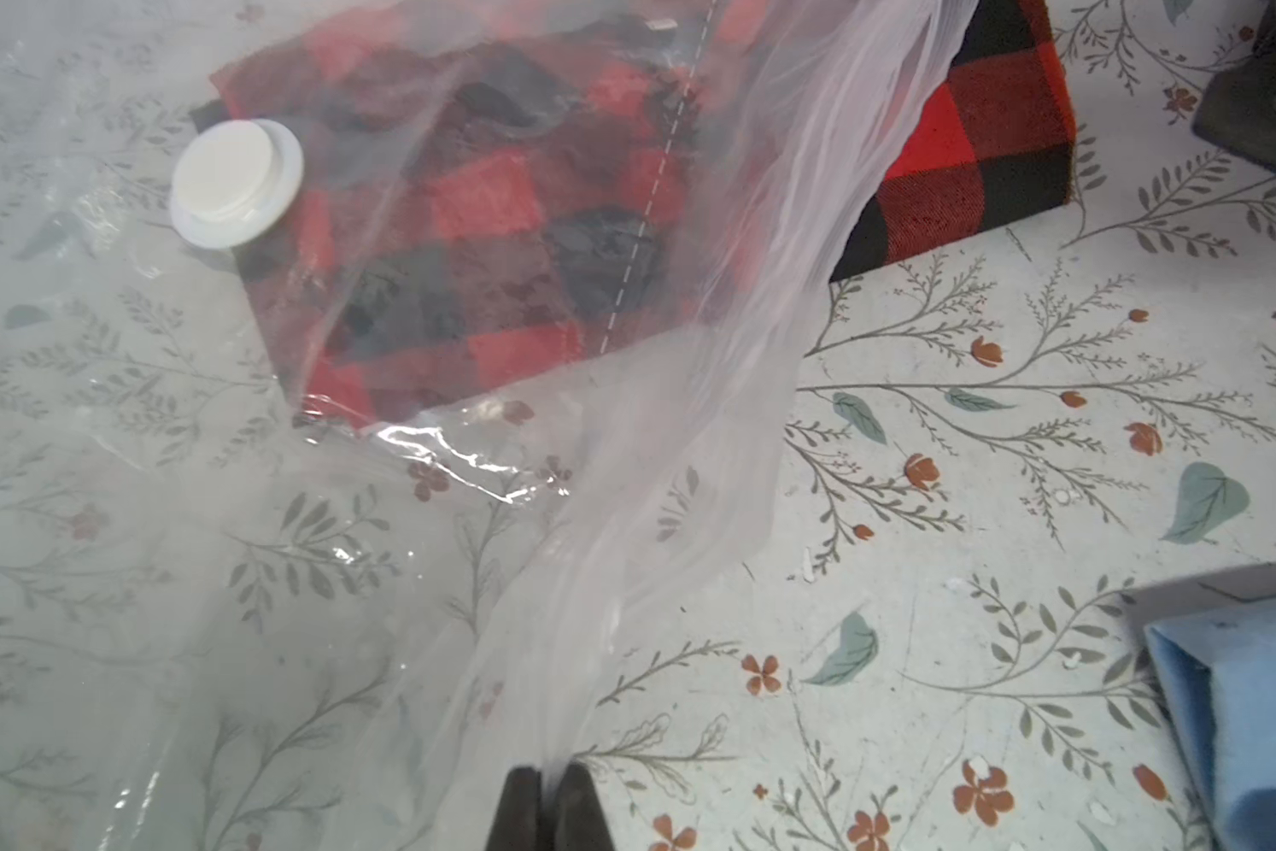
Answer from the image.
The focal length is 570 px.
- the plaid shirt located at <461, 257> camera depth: 22.2 centimeters
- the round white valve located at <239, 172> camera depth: 22.6 centimeters
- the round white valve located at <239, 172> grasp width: 5.3 centimeters
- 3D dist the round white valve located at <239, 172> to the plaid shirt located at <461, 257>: 9.4 centimeters
